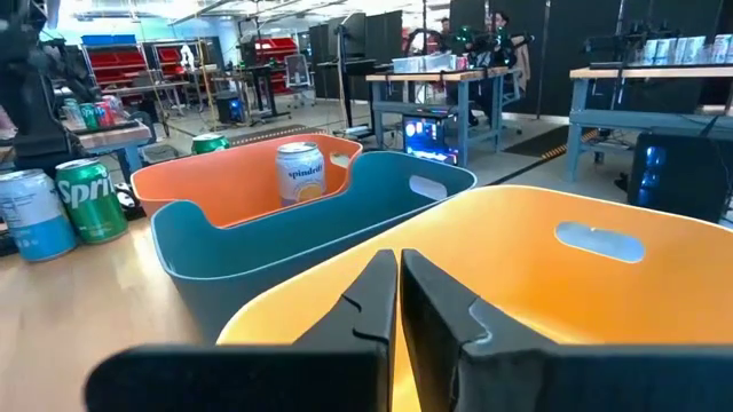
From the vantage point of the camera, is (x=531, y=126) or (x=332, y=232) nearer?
(x=332, y=232)

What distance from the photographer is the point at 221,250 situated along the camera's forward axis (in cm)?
38.4

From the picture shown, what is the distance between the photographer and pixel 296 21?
208.30 inches

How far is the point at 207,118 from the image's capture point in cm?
522.7

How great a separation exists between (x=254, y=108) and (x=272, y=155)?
206.87 inches

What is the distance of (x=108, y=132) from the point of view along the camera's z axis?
1821 millimetres

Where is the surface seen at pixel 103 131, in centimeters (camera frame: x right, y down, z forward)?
(-128.8, -36.9, 182.5)

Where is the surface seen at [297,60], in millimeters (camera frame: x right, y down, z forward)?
(-974, -2090, 5338)

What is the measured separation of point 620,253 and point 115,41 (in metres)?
5.683

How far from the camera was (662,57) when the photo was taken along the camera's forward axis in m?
2.819

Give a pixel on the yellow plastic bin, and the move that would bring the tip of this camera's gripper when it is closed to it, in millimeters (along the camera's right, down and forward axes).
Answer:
[573,287], offset (143, 42, 166)

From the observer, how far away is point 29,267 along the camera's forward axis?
20.44 inches

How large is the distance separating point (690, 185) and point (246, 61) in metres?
5.093

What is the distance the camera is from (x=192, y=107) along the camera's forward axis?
16.958ft

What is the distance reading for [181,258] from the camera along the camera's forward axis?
0.338 meters

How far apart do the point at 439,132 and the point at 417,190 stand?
3.081 m

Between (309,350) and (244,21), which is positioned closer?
(309,350)

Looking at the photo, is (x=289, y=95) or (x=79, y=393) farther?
(x=289, y=95)
